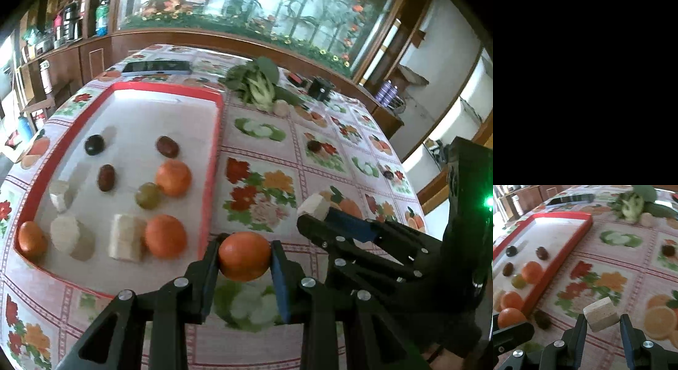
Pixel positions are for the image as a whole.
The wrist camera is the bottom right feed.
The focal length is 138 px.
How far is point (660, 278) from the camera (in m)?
0.192
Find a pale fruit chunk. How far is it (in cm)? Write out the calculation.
Pixel: (601, 317)
Opposite edges: (595, 301), (608, 327)
Apparent span = sqrt((608 - 595)^2 + (327 - 301)^2) = 29 px
True span: about 2.6 cm
Depth = focal length * true span / apparent span = 138 * 2.6 / 29 = 12.4 cm
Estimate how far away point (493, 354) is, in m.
0.065
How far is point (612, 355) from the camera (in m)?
0.138
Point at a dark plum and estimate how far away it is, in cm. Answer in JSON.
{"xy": [542, 320], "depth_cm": 15.8}
